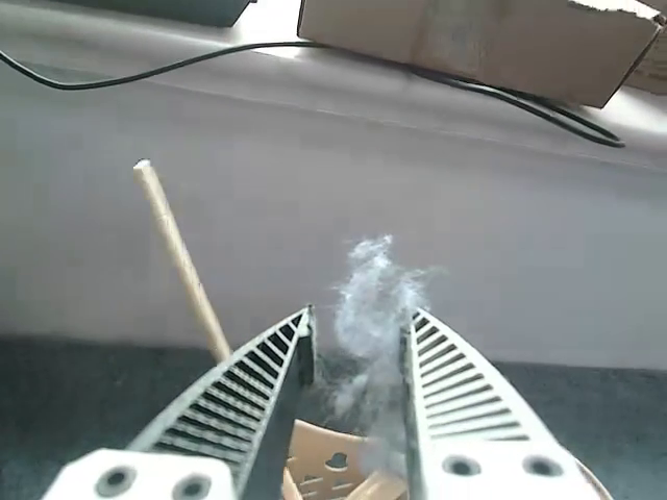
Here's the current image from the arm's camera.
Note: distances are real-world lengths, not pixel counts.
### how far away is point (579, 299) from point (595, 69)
approx 236 mm

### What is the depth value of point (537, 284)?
The camera is 408 mm from point (537, 284).

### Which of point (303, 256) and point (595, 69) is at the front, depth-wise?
Point (595, 69), I think.

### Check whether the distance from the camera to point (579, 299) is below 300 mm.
No.

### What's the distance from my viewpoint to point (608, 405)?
It's about 470 mm away.

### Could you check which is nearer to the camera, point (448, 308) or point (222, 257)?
Should be point (222, 257).

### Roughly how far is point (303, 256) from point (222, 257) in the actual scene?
It comes to 63 mm.

